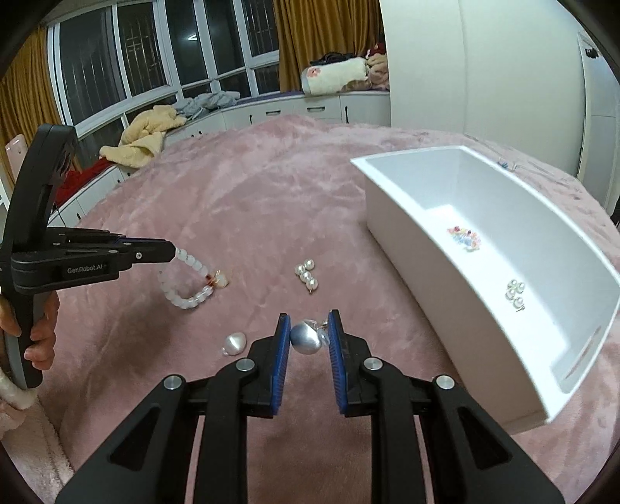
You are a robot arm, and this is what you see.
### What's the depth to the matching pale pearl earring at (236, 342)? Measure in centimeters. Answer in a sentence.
In this image, the depth of the matching pale pearl earring at (236, 342) is roughly 20.4 cm.

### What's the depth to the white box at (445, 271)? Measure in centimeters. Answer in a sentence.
In this image, the depth of the white box at (445, 271) is roughly 14.5 cm.

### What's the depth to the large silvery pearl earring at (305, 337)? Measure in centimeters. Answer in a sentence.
In this image, the depth of the large silvery pearl earring at (305, 337) is roughly 11.0 cm.

